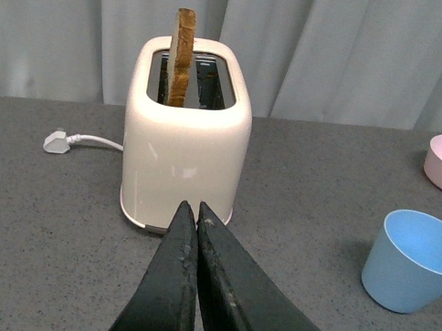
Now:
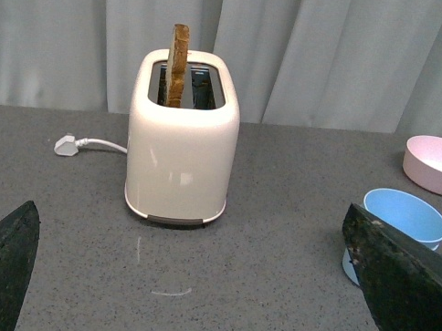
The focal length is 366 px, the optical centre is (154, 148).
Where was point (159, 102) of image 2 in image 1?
[159, 98]
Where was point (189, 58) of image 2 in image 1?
[194, 48]
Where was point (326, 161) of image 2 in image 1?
[340, 161]
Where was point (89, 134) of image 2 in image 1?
[83, 128]
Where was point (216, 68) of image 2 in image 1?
[225, 59]
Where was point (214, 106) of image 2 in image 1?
[222, 104]
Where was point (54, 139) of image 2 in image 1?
[43, 135]
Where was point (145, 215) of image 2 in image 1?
[143, 225]
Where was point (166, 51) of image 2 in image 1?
[168, 39]
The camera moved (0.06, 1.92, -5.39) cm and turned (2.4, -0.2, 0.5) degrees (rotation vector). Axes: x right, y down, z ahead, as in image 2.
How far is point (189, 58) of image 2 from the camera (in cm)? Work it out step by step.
Match in image 1: (194, 48)
Lens distortion: small
Without the rotation = (194, 48) rotated by (-2.4, 0.2, -0.5) degrees = (194, 64)
Disparity in y = 64 - 58 = 6 px, too small to triangulate
Estimated depth ≈ 52.5 cm
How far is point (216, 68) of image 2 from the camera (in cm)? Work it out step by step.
Match in image 1: (225, 59)
Lens distortion: small
Without the rotation = (225, 59) rotated by (-2.4, 0.2, -0.5) degrees = (225, 74)
Disparity in x = 225 - 216 = 9 px, too small to triangulate
Estimated depth ≈ 50.5 cm
